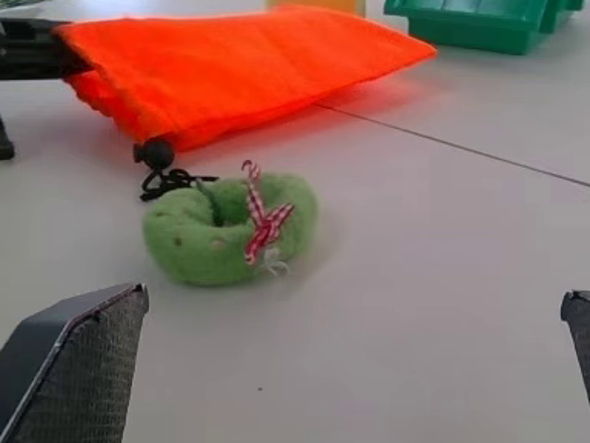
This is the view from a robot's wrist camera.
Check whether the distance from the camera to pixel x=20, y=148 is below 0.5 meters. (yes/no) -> yes
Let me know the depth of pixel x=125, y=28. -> 351 millimeters
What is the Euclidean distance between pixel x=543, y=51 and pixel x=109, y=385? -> 495 millimeters
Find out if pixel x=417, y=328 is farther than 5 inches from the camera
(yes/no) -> yes
